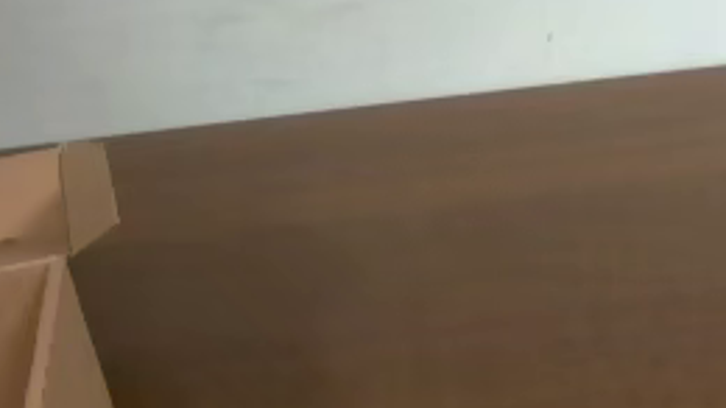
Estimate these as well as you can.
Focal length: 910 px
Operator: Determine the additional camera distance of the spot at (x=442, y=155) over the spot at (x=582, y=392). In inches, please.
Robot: That's about 7.8 in.
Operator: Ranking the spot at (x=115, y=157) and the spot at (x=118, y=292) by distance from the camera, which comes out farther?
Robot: The farther one is the spot at (x=115, y=157).
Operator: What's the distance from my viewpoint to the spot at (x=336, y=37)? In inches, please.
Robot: Approximately 24.0 in.
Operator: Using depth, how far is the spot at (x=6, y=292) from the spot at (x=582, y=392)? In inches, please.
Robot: Somewhere around 8.4 in.
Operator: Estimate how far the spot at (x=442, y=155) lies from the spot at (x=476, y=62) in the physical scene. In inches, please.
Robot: It comes to 4.1 in.
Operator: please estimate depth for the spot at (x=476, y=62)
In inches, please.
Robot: 24.4 in or so.
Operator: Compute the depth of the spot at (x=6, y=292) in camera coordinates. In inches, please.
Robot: Estimated at 11.4 in.
